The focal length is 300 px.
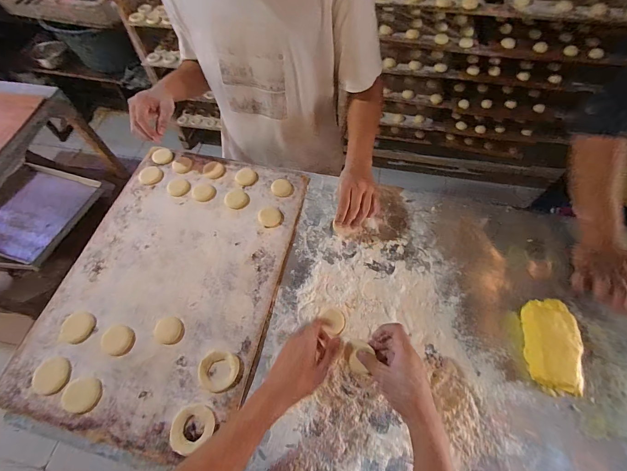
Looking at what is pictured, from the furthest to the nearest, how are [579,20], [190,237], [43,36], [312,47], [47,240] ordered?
[43,36], [47,240], [579,20], [190,237], [312,47]

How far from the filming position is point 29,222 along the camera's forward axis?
149.5 cm

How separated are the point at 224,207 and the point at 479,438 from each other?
2.108 ft

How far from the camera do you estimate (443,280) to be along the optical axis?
2.087 feet

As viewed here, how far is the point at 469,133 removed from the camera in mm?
1583

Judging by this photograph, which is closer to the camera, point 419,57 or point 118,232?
point 118,232

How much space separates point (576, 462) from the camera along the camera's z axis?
19.04 inches

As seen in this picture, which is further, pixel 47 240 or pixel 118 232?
pixel 47 240

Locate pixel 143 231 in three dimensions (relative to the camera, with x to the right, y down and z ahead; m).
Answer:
(-0.378, -0.010, 0.666)

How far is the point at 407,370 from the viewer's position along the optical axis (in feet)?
1.39

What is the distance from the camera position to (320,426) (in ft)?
1.66

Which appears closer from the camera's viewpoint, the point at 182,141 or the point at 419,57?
the point at 419,57

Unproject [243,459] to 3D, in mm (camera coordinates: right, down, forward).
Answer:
(-89, 282, 388)

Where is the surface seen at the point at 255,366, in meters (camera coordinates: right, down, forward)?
(-0.106, 0.234, 0.549)

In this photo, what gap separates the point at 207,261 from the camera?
0.64 meters

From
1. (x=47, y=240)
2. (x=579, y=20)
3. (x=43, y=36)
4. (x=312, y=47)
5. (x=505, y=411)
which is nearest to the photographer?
(x=505, y=411)

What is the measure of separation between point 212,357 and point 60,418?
26.1cm

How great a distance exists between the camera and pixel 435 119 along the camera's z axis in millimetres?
1564

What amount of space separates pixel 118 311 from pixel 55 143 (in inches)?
85.09

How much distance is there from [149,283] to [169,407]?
230 millimetres

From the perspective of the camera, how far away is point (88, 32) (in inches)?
57.22

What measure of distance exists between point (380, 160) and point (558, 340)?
1.54 metres

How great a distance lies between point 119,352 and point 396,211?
62.5 cm
